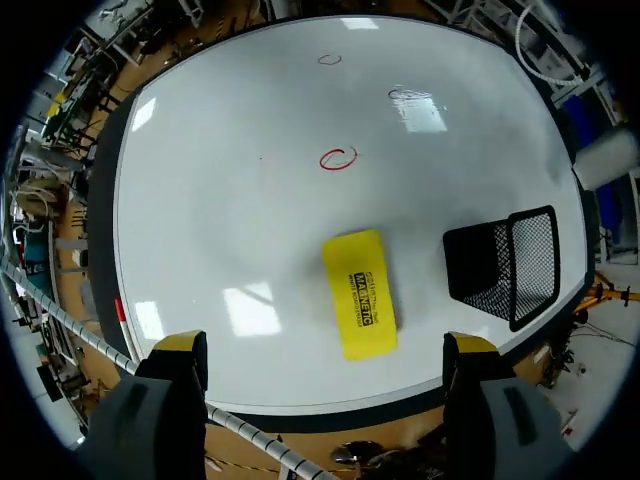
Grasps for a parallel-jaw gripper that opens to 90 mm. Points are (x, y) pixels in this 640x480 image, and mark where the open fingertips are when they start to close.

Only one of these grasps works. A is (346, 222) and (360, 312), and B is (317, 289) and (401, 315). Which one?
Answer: B

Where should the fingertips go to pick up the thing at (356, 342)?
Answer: [[321, 302], [396, 286]]

